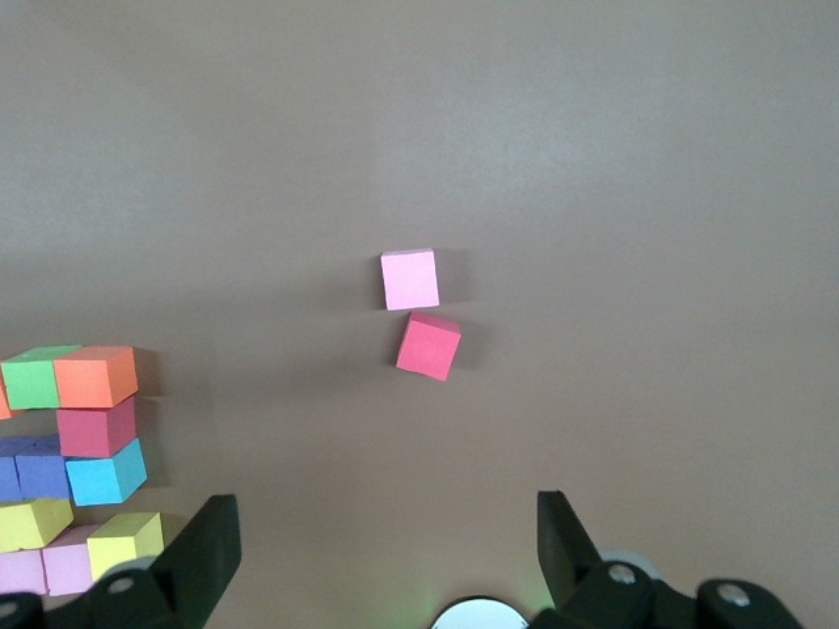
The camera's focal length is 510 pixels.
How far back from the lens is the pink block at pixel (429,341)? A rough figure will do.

23 in

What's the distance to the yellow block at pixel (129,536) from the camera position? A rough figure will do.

25 in

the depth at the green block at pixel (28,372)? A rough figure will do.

23 in

